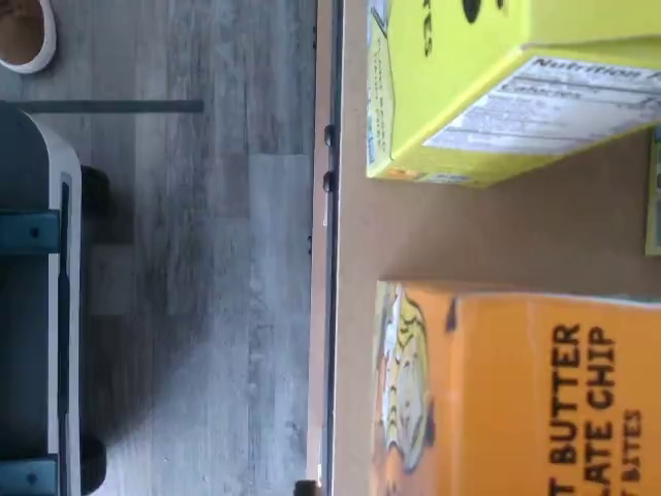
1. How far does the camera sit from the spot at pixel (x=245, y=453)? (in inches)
roughly 38.2 in
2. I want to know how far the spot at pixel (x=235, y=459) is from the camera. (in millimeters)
roughly 968 mm
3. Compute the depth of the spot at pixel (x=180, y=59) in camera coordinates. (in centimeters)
roughly 98.2 cm
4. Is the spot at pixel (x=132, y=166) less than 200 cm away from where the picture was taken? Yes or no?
yes
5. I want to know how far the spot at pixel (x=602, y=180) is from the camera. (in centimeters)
roughly 25.8 cm
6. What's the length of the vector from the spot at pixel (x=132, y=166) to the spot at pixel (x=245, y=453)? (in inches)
roughly 18.8 in
